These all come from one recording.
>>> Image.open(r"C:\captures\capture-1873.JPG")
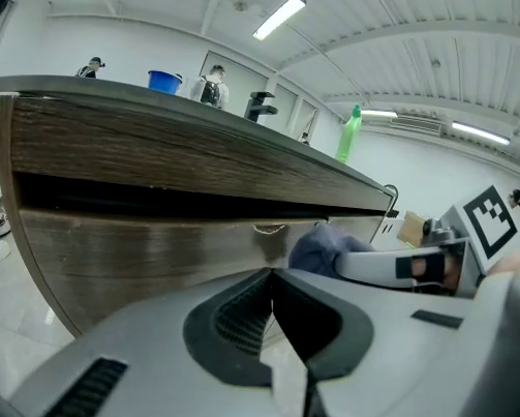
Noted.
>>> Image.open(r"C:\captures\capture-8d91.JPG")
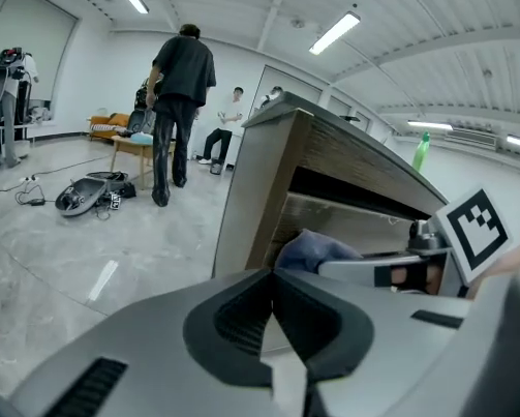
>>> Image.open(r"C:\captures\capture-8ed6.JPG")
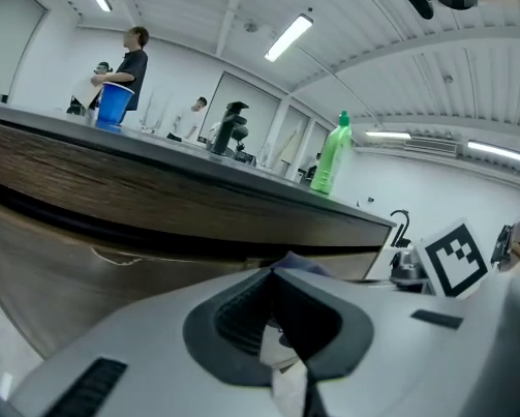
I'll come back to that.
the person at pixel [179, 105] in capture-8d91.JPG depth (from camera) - 1.078 meters
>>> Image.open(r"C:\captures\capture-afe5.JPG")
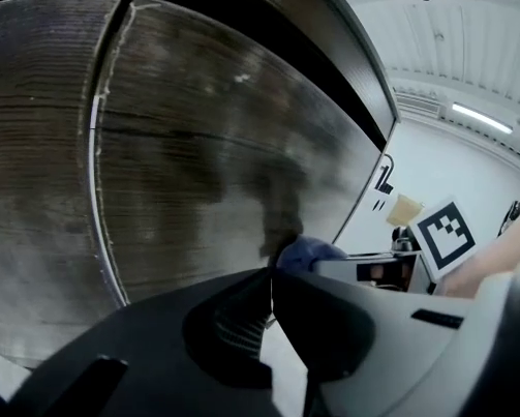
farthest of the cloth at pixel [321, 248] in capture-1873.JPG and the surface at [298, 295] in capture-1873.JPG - The cloth at pixel [321, 248] in capture-1873.JPG
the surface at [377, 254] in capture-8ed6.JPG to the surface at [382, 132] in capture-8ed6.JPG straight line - 4.011 meters
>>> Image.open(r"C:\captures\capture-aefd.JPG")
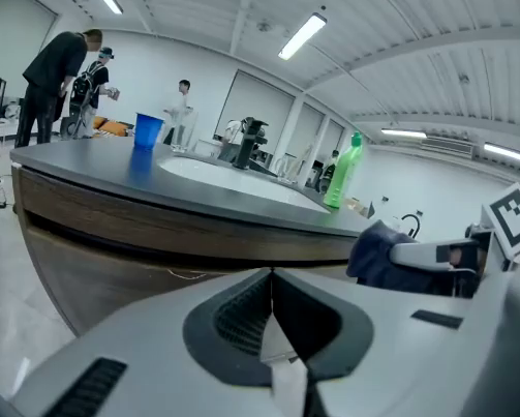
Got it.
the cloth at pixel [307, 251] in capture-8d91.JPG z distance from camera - 0.161 meters
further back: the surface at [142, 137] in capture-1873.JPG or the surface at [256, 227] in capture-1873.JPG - The surface at [256, 227] in capture-1873.JPG
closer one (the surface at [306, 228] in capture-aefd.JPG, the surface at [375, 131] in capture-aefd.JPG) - The surface at [306, 228] in capture-aefd.JPG
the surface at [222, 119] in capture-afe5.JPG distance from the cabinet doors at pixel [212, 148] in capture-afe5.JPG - 0.019 meters
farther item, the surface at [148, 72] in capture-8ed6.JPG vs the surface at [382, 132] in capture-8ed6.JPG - The surface at [382, 132] in capture-8ed6.JPG
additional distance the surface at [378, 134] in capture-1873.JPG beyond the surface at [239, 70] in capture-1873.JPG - 0.834 meters
